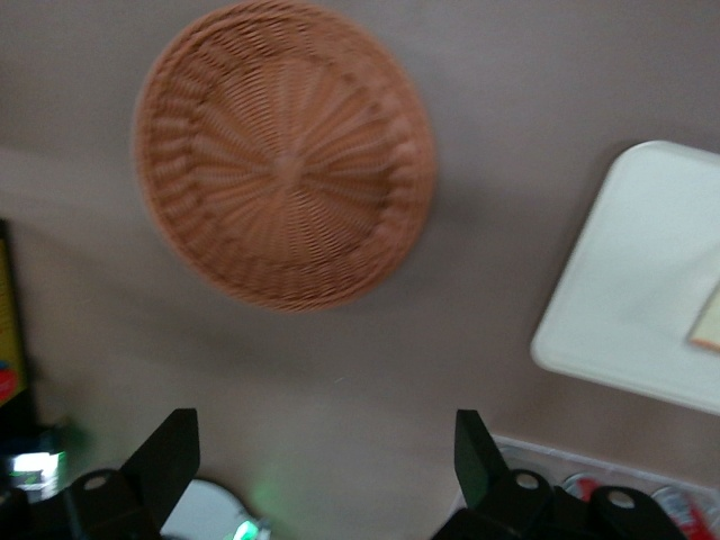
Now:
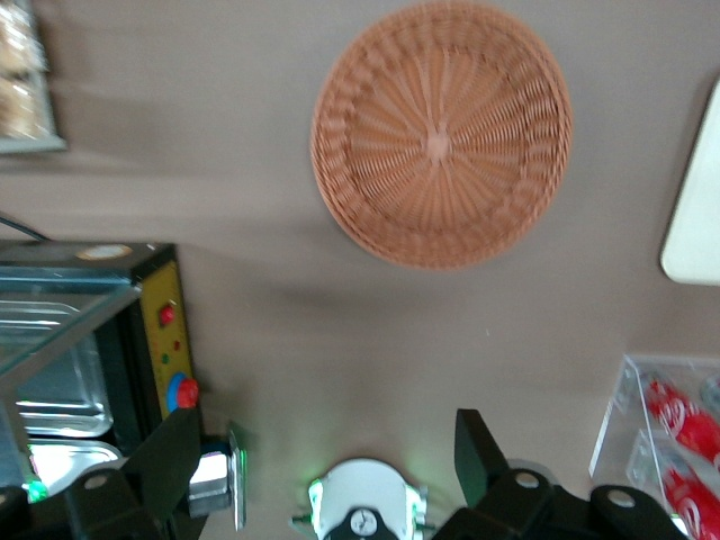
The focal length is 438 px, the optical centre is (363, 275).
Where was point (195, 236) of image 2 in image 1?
[29, 217]
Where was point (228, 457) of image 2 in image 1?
[50, 455]
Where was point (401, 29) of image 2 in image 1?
[246, 24]
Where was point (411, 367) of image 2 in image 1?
[256, 399]
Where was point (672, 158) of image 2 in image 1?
[560, 232]
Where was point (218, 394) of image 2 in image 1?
[56, 385]
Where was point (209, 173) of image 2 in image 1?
[44, 151]
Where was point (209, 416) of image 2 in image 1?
[46, 406]
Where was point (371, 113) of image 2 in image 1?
[218, 117]
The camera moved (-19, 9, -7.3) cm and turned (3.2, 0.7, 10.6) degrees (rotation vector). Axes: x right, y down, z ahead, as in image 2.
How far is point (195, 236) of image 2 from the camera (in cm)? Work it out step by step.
Same point in image 1: (29, 217)
Lens distortion: small
With the camera's turn undone = (29, 217) rotated by (-3.2, -0.7, -10.6) degrees = (18, 304)
Disparity in x = 18 - 195 = -177 px
Pixels from centre = 18 - 363 = -345 px
Depth = (focal length * move right - pixels from centre * move ahead) / disparity = (438 * (-19) - (-345) * (-7.3)) / (-177) = (-8322 - 2518.5) / (-177) = -10840.5 / (-177) = 61.2 cm
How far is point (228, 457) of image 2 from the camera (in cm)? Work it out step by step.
Same point in image 1: (50, 455)
Lens distortion: small
With the camera's turn undone = (50, 455) rotated by (-3.2, -0.7, -10.6) degrees = (75, 544)
Disparity in x = 75 - 228 = -153 px
Pixels from centre = 75 - 363 = -288 px
Depth = (focal length * move right - pixels from centre * move ahead) / disparity = (438 * (-19) - (-288) * (-7.3)) / (-153) = (-8322 - 2102.4) / (-153) = -10424.4 / (-153) = 68.1 cm
